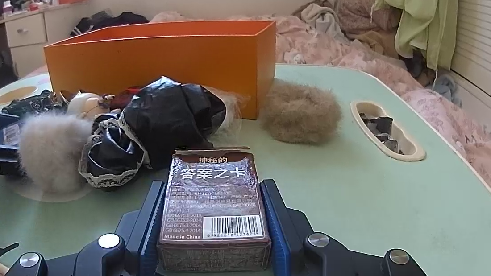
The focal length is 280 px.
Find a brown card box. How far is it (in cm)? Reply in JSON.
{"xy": [215, 202], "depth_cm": 10.3}
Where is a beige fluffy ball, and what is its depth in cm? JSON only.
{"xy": [302, 113], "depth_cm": 17.1}
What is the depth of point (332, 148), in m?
0.175
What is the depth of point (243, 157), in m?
0.129
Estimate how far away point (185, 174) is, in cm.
11.9
